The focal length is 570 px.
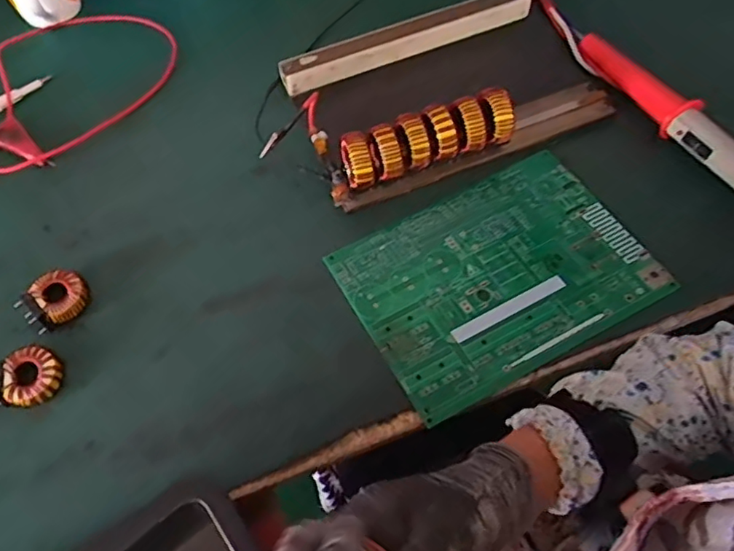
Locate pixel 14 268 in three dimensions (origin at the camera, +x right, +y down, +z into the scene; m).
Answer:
(-0.339, -0.007, 0.534)

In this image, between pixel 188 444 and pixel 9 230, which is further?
pixel 9 230

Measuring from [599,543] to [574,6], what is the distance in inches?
26.85

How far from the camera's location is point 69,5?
694 mm

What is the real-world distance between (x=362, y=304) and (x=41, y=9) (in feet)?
1.713

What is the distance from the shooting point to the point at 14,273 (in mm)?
531

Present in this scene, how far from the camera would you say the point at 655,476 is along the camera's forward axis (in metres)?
0.382

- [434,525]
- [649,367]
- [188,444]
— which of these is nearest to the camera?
[434,525]

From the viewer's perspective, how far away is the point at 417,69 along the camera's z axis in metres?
0.664

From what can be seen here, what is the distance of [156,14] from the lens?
75.2 cm

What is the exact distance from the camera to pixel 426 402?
45.9 cm

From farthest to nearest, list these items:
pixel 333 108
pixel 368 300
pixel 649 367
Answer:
1. pixel 333 108
2. pixel 368 300
3. pixel 649 367

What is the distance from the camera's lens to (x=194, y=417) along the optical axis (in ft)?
1.492

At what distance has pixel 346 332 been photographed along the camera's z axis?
48.9cm

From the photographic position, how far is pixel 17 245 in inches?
21.54

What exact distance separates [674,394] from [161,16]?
2.404ft

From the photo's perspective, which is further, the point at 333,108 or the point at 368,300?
the point at 333,108

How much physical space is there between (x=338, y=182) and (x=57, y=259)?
0.916 feet

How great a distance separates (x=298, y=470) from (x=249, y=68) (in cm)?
42.5

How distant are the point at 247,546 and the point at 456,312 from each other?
0.808ft

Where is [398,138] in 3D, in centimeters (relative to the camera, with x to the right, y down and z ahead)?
(2.8, -12.3, 52.1)

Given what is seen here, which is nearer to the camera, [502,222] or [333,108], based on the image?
[502,222]

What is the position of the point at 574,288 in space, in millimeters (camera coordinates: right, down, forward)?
(178, 12, 504)
